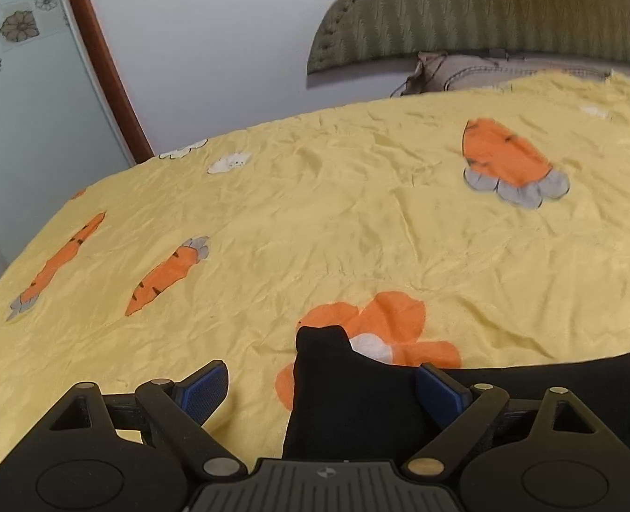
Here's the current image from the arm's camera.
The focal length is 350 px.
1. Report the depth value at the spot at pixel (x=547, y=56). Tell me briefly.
It's about 909 mm away.
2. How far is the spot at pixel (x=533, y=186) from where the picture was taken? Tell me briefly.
Around 254 mm.
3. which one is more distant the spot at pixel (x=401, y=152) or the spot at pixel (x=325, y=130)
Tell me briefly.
The spot at pixel (x=325, y=130) is farther.
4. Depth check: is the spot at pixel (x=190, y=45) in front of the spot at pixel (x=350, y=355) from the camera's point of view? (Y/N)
N.
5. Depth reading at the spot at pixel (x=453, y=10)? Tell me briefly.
About 882 mm.
